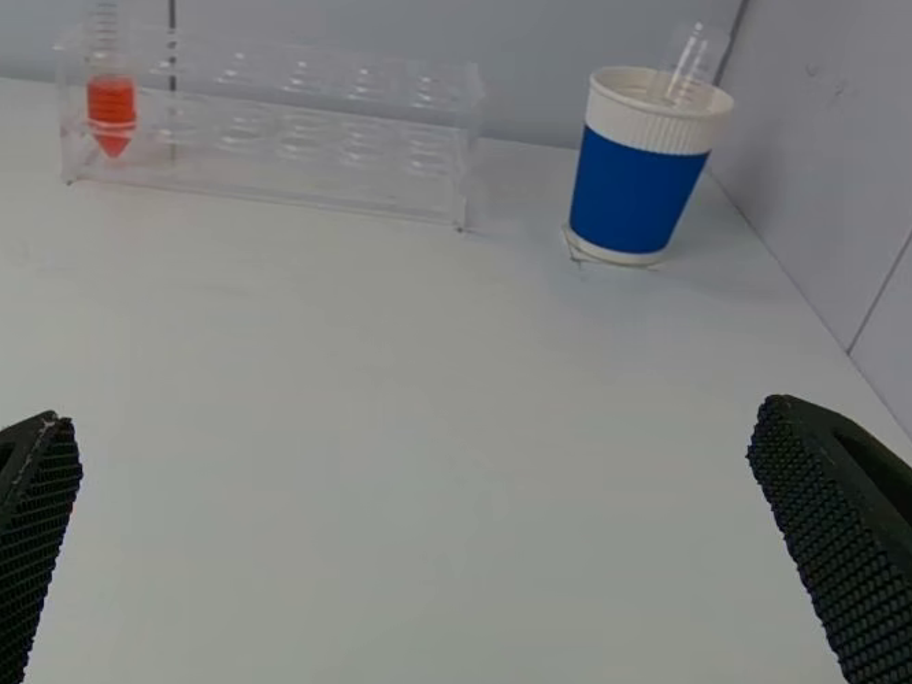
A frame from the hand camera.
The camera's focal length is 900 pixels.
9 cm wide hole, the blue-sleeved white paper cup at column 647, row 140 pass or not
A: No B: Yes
B
